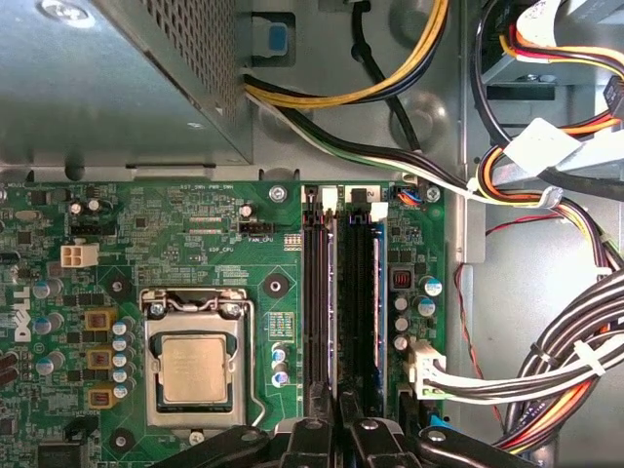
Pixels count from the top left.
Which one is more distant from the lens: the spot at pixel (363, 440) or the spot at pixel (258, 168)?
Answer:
The spot at pixel (258, 168)
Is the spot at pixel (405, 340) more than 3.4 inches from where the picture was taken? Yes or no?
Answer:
Yes
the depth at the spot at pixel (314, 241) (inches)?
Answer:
Around 6.8 inches
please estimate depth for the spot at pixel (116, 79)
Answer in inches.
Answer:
Around 3.1 inches
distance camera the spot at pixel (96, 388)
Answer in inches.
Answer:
Around 7.0 inches
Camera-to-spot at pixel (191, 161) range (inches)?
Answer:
Around 6.9 inches
